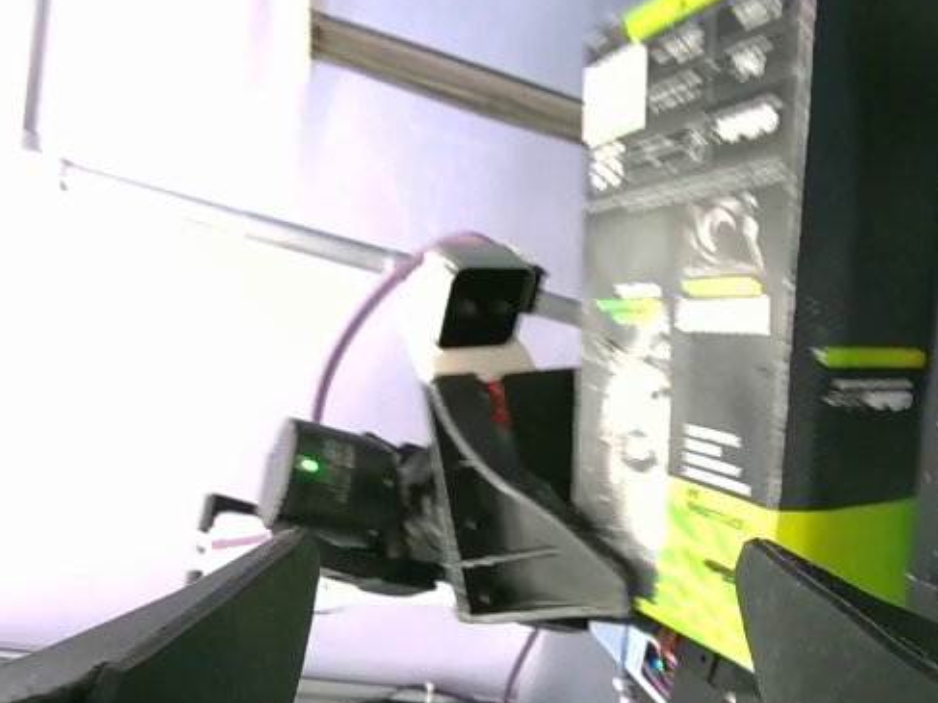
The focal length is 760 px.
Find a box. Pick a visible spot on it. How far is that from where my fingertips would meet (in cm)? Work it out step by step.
Where the fingertips would meet: at (518, 559), depth ≈ 14.9 cm
Box: at (771, 130), depth ≈ 17.6 cm
Ahead = object depth − fingertip depth = 17.6 − 14.9 = 2.7 cm
Right of the fingertips ≈ 5.9 cm
Down from the fingertips ≈ -9.7 cm
Distance = √(ahead² + right² + down²) = √(2.7² + 5.9² + (-9.7)²) = 11.7 cm
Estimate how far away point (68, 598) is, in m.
0.773
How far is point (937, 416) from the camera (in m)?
0.378
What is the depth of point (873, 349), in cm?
18.1
